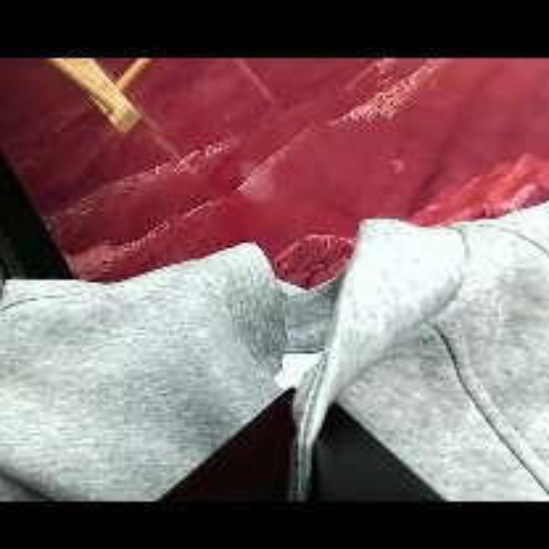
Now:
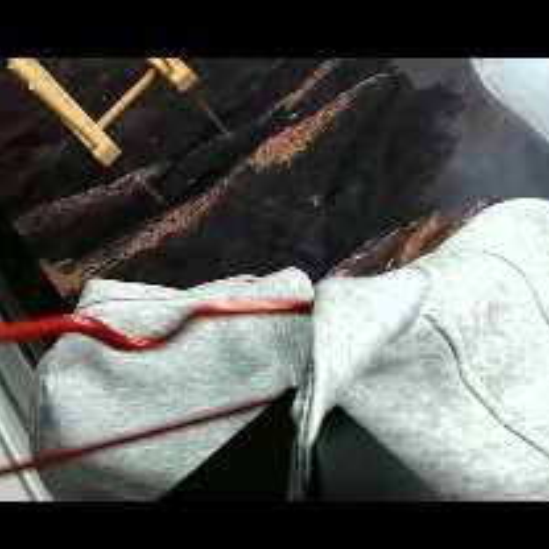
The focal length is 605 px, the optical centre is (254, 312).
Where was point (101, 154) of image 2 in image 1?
[118, 120]
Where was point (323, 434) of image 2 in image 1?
on the gripper
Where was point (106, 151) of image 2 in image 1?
[124, 117]
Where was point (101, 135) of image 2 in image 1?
[119, 98]
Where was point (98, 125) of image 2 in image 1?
[117, 86]
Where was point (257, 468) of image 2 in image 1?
on the gripper
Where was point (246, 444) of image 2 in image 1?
on the gripper
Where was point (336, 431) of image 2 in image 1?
on the gripper
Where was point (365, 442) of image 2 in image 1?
on the gripper
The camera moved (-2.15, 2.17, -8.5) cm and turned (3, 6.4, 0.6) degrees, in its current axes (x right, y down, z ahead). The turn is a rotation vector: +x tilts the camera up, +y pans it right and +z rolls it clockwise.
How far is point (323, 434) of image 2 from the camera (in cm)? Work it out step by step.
In image 1: it moves with the camera, so can't triangulate
Depth ≈ 13.2 cm
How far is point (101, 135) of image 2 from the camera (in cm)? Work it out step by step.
In image 1: (119, 98)
Lens distortion: small
Corrected for the turn = (119, 98) rotated by (-3, -6.4, -0.6) degrees = (47, 129)
Shift in x = 47 − 101 = -54 px
Pixels from centre = 47 − 254 = -207 px
Depth = (focal length × move right − pixels from centre × move ahead) ÷ shift = (605 × (-2.15) − (-207) × (-8.5)) ÷ (-54) = (-1300.75 − 1759.5) ÷ (-54) = -3060.25 ÷ (-54) = 56.7 cm
